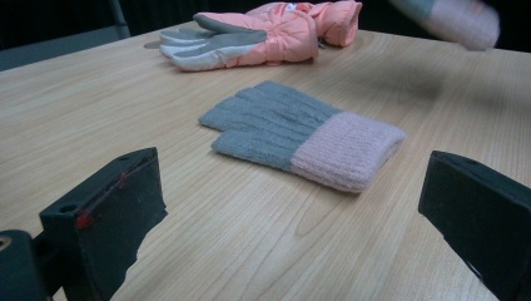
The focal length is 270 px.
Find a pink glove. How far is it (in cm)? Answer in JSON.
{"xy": [269, 38], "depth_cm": 34.0}
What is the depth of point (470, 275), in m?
0.131
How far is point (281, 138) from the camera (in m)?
0.207
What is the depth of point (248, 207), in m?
0.168
